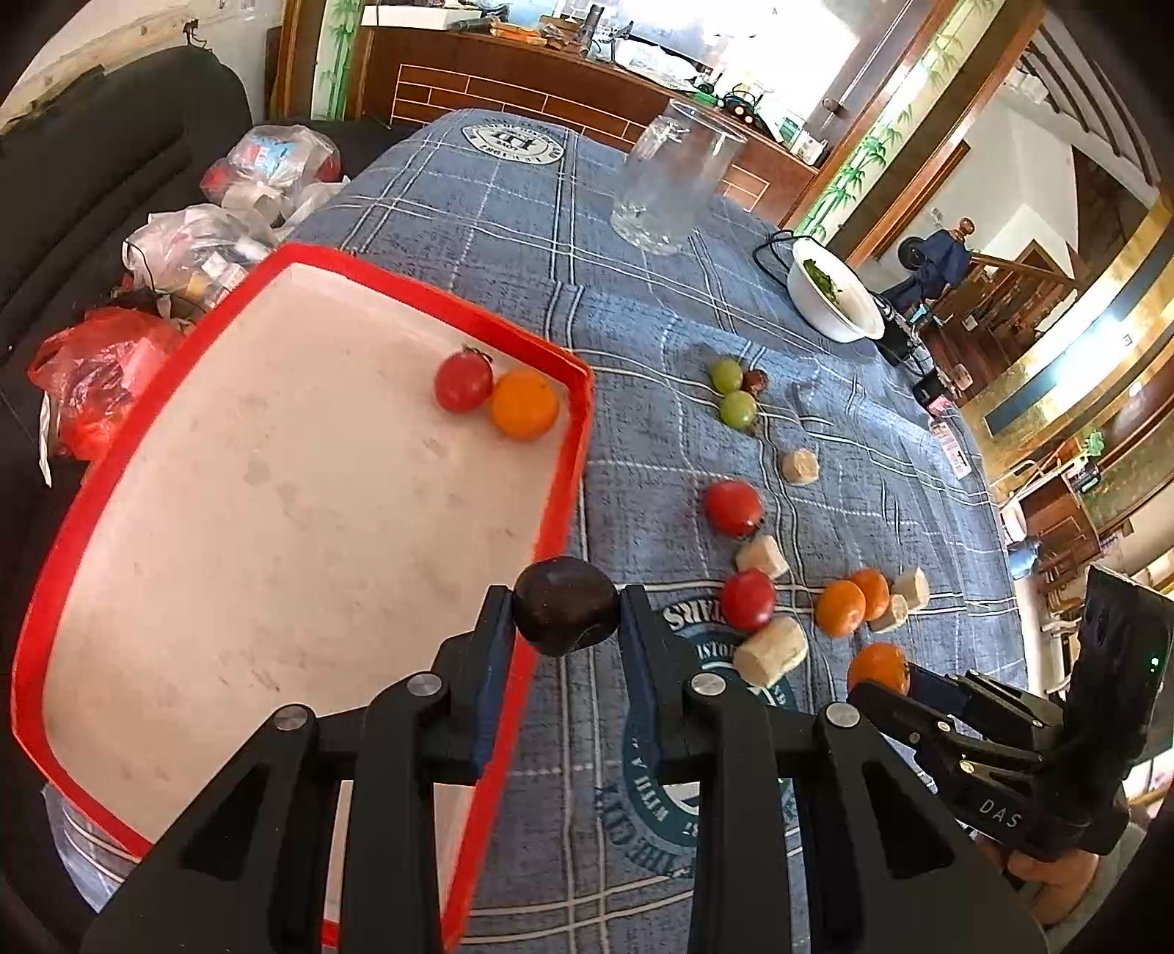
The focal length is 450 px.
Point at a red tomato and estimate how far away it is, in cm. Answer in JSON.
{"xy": [462, 382], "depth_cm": 21.1}
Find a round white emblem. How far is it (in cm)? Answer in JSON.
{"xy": [519, 144], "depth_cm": 42.3}
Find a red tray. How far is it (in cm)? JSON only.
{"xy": [287, 525], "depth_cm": 17.0}
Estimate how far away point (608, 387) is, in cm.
27.9
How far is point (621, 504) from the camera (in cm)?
24.2
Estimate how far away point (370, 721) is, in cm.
6.6
